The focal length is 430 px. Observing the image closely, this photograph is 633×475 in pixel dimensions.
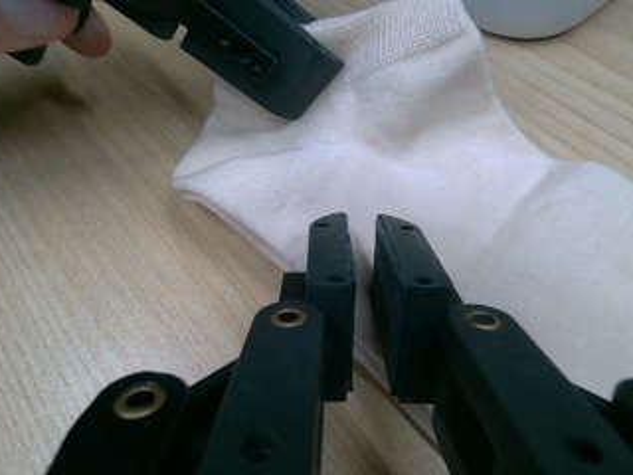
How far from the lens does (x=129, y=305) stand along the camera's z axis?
0.381 feet

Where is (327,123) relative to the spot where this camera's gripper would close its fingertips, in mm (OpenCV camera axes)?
(-8, -36, 0)

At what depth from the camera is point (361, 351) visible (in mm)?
91

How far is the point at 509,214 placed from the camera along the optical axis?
9.9cm

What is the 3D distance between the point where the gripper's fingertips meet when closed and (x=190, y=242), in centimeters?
4.9

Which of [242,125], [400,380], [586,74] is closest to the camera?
[400,380]

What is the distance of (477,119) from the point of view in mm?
109

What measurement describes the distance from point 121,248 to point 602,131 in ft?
0.501

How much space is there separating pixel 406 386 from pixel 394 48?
3.38 inches

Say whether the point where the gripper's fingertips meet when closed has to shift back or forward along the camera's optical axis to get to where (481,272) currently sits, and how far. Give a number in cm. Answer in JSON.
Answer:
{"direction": "back", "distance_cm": 2.0}

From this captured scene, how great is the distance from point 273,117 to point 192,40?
0.092ft

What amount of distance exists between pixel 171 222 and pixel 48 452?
0.210ft

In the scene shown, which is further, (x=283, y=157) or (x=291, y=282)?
(x=283, y=157)

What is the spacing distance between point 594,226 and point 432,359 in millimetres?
66

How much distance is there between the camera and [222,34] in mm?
109

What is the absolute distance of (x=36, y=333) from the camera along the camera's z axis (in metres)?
0.114

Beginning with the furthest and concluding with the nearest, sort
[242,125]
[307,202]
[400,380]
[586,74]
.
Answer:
1. [586,74]
2. [242,125]
3. [307,202]
4. [400,380]

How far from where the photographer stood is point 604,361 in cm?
8.5

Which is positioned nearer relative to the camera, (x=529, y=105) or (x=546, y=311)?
(x=546, y=311)

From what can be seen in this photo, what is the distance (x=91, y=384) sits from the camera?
0.347ft

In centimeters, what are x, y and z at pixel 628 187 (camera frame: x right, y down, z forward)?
(8.7, -1.4, 11.8)

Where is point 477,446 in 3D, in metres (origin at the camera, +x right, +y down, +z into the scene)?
(0.023, 0.030, 0.061)

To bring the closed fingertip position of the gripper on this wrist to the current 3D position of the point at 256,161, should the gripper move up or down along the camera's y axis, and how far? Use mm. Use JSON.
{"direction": "up", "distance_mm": 25}

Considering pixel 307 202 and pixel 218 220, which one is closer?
pixel 307 202

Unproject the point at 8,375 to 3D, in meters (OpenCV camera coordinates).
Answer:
(-0.077, 0.035, 0.109)

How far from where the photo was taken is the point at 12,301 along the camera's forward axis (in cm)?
11.9

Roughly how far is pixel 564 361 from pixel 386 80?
0.077 meters
